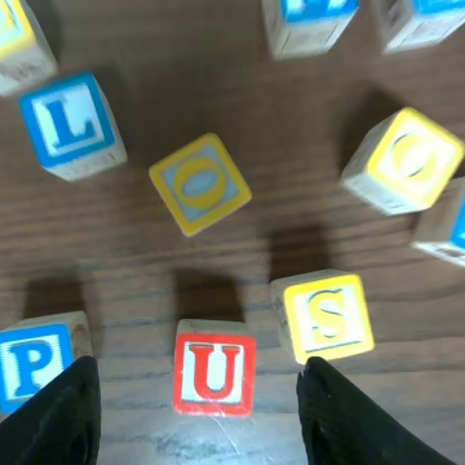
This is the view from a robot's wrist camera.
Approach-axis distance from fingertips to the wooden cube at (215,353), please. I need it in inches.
Approximately 2.0 in.
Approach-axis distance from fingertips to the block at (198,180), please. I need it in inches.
Approximately 3.2 in.
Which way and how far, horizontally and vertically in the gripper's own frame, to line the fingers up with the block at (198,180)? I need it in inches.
It's 0.1 in to the right and 0.8 in up.
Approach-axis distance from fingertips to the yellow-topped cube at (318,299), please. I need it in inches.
Approximately 2.4 in.
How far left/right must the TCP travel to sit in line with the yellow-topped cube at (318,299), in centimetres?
It comes to 4.7 cm to the right.
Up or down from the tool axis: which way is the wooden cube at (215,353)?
It's down in the gripper's frame.
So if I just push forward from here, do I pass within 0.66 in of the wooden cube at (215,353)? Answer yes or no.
no
